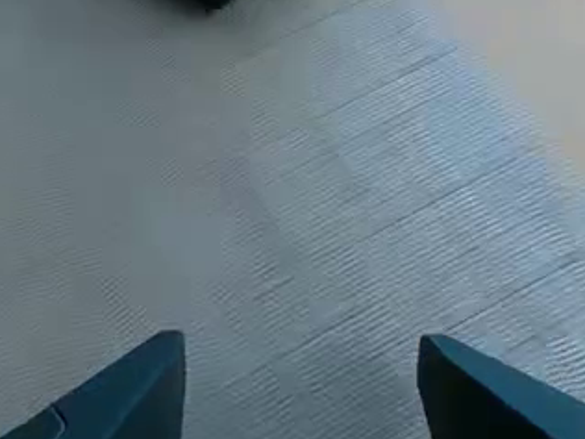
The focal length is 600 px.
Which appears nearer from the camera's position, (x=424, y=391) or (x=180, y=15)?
(x=424, y=391)

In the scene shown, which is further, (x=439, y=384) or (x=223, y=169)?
(x=223, y=169)

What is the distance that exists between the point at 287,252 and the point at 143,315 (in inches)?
1.32

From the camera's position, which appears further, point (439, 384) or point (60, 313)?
point (60, 313)

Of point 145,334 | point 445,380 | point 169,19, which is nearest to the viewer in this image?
point 445,380

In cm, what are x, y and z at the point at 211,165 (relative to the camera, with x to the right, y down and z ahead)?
(-1.9, -1.2, 13.9)

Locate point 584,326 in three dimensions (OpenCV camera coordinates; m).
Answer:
(0.057, 0.021, 0.120)

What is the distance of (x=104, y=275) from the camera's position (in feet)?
0.42

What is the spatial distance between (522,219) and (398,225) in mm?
26

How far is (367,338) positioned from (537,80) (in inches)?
2.89

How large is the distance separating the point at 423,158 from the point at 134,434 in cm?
9.1

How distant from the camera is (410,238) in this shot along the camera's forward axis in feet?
0.42

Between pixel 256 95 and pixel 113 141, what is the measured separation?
1.42 inches

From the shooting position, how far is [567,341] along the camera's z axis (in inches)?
4.69

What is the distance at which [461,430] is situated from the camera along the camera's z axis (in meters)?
0.09

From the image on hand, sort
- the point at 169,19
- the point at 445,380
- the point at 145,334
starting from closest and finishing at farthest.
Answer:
1. the point at 445,380
2. the point at 145,334
3. the point at 169,19

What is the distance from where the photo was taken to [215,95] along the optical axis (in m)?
0.15

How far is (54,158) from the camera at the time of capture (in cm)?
14.2

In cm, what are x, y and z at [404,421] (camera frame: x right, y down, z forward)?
(2.1, 3.9, 11.4)

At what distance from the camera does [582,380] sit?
0.12 metres

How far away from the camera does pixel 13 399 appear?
118mm

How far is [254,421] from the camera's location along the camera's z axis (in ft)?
0.38

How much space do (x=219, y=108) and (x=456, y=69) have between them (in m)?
0.06
